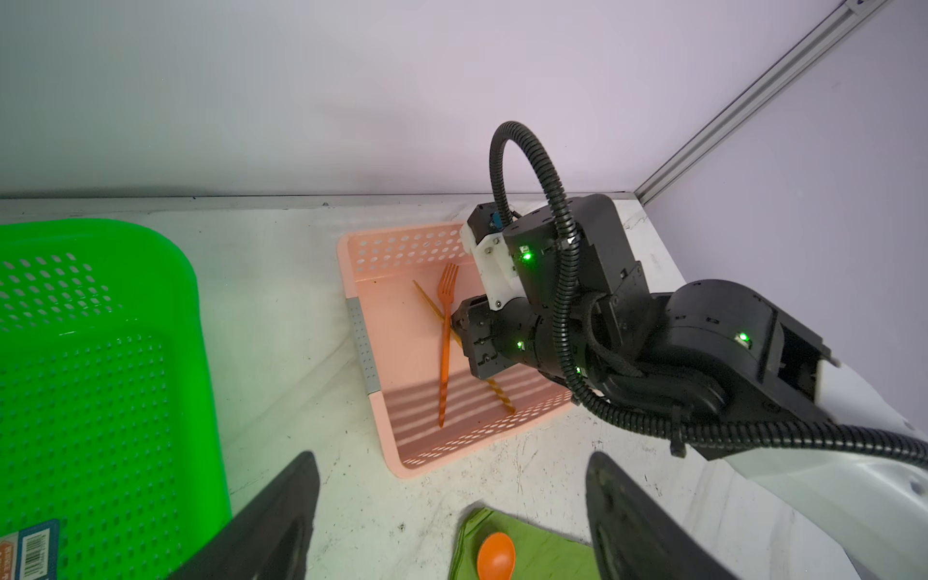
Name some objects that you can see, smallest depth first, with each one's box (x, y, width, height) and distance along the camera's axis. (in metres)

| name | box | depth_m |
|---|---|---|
| orange spoon | [477, 532, 39, 48] | 0.299 |
| green cloth | [449, 508, 151, 72] | 0.325 |
| pink plastic basket | [337, 223, 234, 255] | 0.370 |

